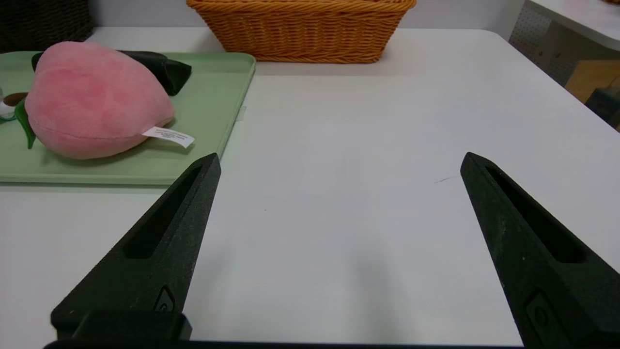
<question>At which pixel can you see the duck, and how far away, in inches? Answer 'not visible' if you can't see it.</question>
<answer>not visible</answer>
